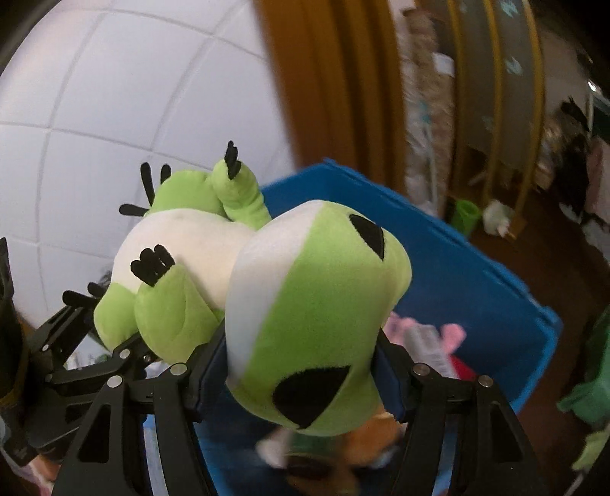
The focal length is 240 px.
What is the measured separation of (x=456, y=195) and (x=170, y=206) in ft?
4.647

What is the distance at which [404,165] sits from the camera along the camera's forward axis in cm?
90.3

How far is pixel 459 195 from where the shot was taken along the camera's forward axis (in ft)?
3.618

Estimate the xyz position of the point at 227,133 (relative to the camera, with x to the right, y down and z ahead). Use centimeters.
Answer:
(-23.9, -41.9, 67.0)

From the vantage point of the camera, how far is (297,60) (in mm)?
516

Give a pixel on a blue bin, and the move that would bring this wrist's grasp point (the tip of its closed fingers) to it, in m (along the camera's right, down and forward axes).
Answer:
(469,274), offset (0.236, -0.016, 0.139)

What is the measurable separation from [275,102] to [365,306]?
2.672 feet

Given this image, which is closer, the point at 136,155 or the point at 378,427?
the point at 378,427

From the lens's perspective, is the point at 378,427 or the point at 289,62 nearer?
the point at 378,427

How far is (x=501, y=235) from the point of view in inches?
35.87

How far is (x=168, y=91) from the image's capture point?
0.490m

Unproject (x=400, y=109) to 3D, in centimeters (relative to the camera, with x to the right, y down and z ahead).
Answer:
(39.5, -59.3, 72.4)

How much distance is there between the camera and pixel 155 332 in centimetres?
9.4

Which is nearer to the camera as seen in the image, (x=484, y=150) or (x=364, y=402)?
(x=364, y=402)

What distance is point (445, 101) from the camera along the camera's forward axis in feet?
2.350

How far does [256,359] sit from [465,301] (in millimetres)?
332

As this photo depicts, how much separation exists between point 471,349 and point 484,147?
1.161 m

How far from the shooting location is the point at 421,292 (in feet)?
1.262
